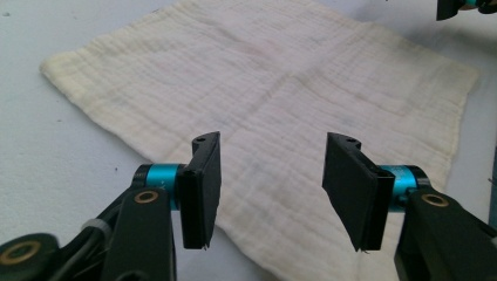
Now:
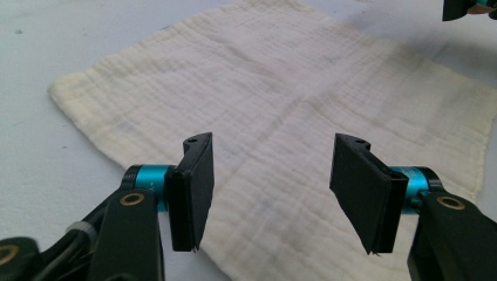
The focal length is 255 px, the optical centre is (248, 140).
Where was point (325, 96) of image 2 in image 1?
[311, 73]
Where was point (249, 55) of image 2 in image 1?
[237, 36]
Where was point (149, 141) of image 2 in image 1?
[143, 113]
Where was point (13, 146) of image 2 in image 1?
[8, 119]
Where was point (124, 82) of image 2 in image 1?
[116, 61]
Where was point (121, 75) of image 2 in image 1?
[113, 54]
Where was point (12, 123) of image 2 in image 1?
[5, 98]
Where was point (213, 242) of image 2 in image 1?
hidden
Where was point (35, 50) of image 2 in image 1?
[24, 31]
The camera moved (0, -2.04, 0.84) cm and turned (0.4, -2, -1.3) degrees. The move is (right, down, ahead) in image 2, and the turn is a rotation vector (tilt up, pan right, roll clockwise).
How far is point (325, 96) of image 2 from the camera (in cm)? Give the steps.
In image 1: (311, 73)
Lens distortion: small
Without the rotation = (311, 73) rotated by (-0.4, 2, 1.3) degrees = (322, 76)
Shift in y = 76 - 96 = -20 px
Pixels from centre = 76 - 140 = -64 px
Depth = (focal length × move down - pixels from centre × move ahead) / shift = (255 × (-2.04) - (-64) × 0.84) / (-20) = (-520.2 - (-53.76)) / (-20) = -466.44 / (-20) = 23.3 cm
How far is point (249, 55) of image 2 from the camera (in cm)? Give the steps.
In image 1: (237, 36)
Lens distortion: small
Without the rotation = (237, 36) rotated by (-0.4, 2, 1.3) degrees = (248, 38)
Shift in y = 38 - 55 = -17 px
Pixels from centre = 38 - 140 = -102 px
Depth = (focal length × move down - pixels from centre × move ahead) / shift = (255 × (-2.04) - (-102) × 0.84) / (-17) = (-520.2 - (-85.68)) / (-17) = -434.52 / (-17) = 25.6 cm
